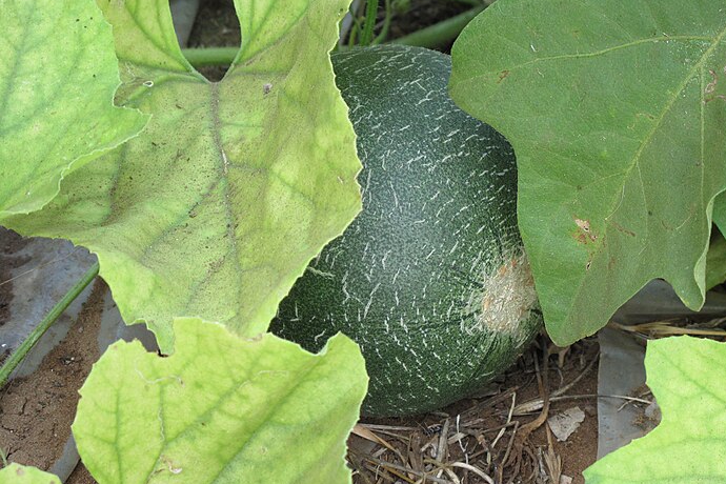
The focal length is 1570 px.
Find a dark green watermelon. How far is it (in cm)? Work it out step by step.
Pixel: (419, 241)
Edge pixels: (412, 48), (425, 408)
Apparent size = √((425 - 412)² + (408 - 48)²) = 360 px
Physical size ≈ 16.0 cm
Distance from the camera = focal length × physical size / apparent size = 1570 × 16.0 / 360 = 69.8 cm
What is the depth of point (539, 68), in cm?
67.3
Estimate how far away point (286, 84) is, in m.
0.65
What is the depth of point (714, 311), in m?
0.79
